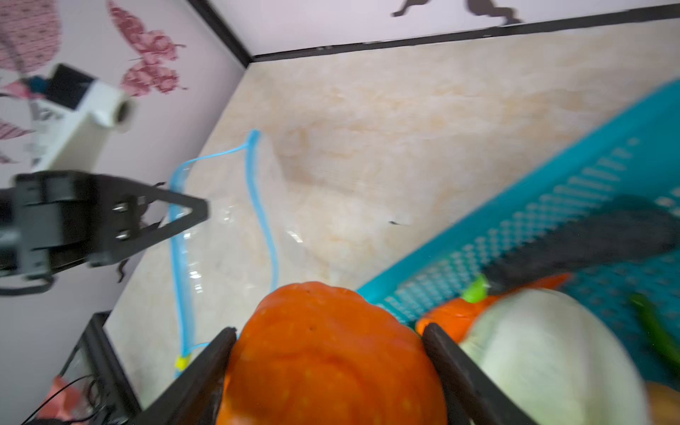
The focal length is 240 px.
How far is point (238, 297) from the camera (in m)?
0.384
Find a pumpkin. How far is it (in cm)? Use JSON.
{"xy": [327, 362], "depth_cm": 6.8}
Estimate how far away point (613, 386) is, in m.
0.139
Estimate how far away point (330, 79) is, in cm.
48.0
